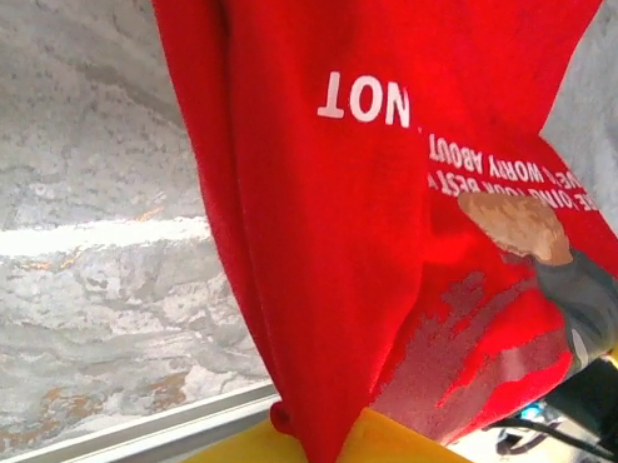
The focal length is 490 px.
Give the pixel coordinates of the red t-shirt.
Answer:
(413, 192)

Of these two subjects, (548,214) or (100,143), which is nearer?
(100,143)

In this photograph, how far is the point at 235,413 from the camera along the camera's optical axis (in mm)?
223

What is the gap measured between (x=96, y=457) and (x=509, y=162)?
20.0 centimetres

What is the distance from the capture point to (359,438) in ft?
0.251

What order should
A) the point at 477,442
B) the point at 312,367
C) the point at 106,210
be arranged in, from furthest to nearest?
1. the point at 477,442
2. the point at 106,210
3. the point at 312,367

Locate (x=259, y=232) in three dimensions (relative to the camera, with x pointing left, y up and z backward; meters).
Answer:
(0.008, 0.000, -0.078)

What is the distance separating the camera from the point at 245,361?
8.48 inches

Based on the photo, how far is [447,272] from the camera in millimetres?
138

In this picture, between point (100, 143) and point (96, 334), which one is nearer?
point (100, 143)

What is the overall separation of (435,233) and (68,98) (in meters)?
0.109

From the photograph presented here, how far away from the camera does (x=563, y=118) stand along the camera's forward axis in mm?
289

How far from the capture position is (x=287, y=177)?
0.080m

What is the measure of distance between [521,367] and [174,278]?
0.119 m

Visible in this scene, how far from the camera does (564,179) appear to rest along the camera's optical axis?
21.9cm

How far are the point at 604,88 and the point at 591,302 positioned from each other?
0.193 m

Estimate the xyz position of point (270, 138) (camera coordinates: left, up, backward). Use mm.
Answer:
(6, 15, -81)

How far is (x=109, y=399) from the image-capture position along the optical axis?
18.2cm
